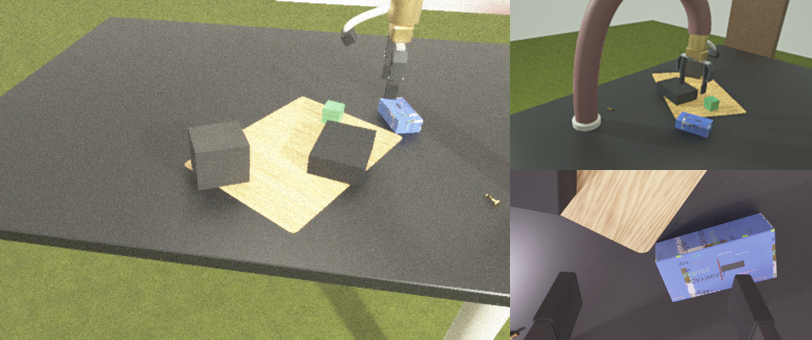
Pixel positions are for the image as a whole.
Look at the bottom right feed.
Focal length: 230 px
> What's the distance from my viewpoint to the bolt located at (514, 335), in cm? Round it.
32 cm
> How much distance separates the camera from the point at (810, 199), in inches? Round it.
9 in
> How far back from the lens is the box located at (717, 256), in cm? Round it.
22 cm
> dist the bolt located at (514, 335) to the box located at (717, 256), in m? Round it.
0.30 m
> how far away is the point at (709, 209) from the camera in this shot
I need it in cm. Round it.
22 cm
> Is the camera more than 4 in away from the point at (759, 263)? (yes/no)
yes
